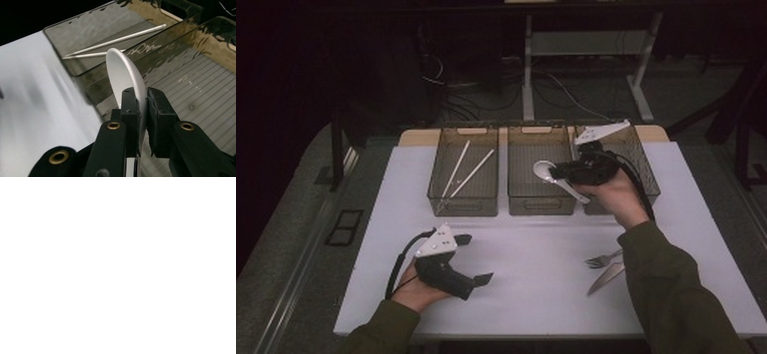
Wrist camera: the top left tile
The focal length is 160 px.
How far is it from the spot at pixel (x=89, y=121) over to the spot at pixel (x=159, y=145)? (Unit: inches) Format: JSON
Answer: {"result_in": 7.8}
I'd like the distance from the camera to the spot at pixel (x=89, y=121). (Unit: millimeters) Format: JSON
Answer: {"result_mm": 258}
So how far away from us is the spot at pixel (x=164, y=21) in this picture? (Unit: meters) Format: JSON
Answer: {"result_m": 0.372}
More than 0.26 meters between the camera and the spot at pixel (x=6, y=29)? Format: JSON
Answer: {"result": true}
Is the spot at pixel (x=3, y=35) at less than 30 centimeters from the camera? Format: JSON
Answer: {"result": false}
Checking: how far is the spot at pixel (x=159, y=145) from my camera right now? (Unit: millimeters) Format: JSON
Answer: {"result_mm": 72}
